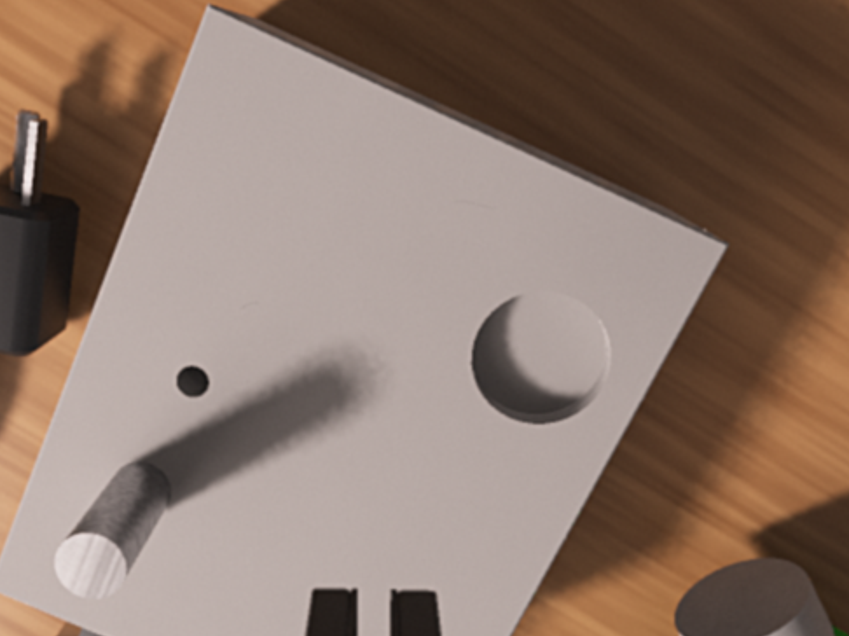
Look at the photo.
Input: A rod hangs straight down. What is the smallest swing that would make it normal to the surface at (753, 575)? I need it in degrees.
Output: 90
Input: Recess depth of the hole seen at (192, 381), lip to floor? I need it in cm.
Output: 1
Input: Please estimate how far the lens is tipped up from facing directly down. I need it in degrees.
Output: 14
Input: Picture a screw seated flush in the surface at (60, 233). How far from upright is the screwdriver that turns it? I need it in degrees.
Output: 90
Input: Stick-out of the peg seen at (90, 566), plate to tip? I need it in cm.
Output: 3
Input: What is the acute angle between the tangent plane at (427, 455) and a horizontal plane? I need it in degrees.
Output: 0
